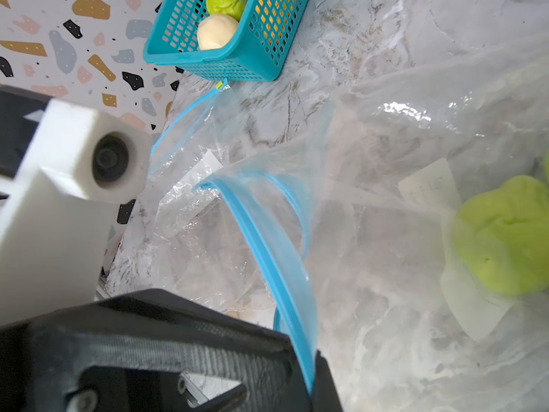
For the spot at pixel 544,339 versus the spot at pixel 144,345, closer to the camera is the spot at pixel 144,345.
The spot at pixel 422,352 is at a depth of 22.8 cm.
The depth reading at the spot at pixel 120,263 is 60.5 cm.
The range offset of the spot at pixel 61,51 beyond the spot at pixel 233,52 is 21.3 cm.
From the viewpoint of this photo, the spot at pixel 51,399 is 8.7 cm away.
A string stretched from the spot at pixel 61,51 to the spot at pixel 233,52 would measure 40.6 cm.
